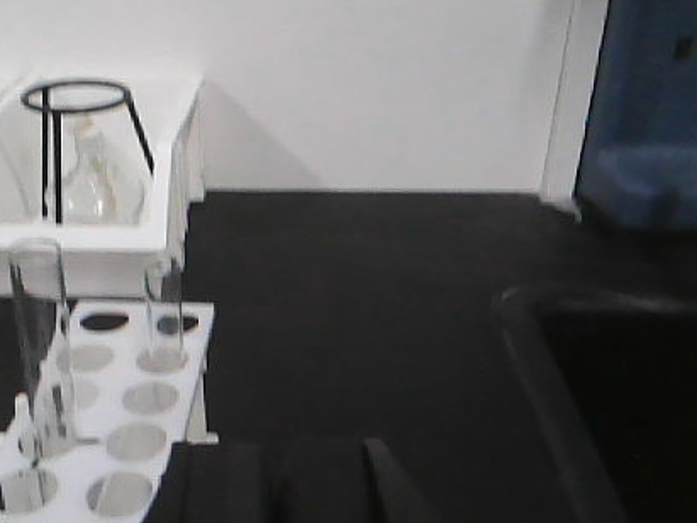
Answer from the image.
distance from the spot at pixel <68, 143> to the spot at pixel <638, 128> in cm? About 47.2 centimetres apart.
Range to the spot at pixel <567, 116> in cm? Roughly 75.8 centimetres from the viewpoint.
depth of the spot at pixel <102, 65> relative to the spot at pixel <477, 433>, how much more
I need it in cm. By about 24.3 centimetres.
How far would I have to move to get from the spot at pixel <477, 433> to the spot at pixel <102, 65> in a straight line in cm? Looks like 46.6 centimetres.
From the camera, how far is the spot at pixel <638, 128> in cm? Approximately 74.6 centimetres.
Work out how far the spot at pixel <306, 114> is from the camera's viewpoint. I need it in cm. Depth: 75.9 centimetres.
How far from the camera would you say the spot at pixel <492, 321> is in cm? 59.4 centimetres from the camera.
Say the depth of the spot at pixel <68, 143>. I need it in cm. About 62.0 centimetres.
